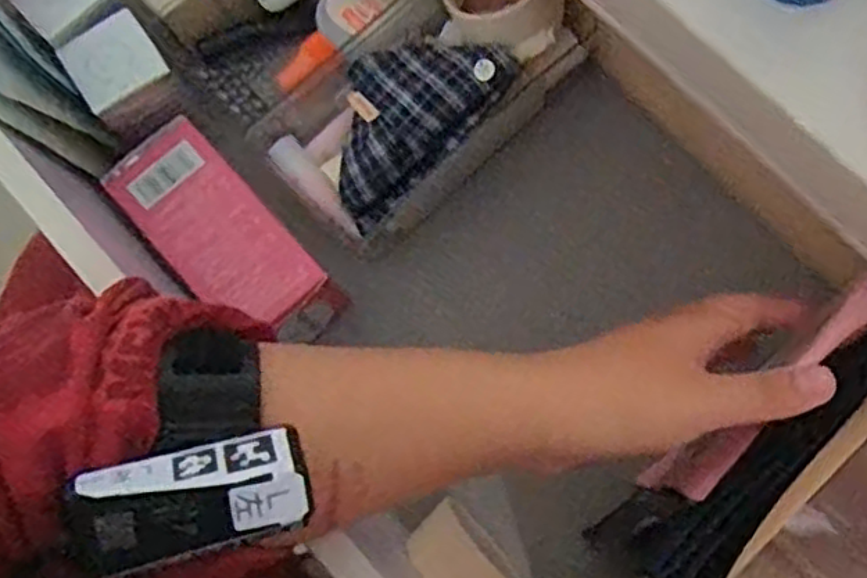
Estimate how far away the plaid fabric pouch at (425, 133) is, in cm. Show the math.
Endpoints: (509, 54), (347, 216)
Real size ≈ 13.2 cm
Size in pixels = √((509 - 347)² + (216 - 54)²) = 229 px
Focal length ≈ 830 px
Depth = focal length · real size / size in pixels = 830 · 13.2 / 229 = 47.8 cm
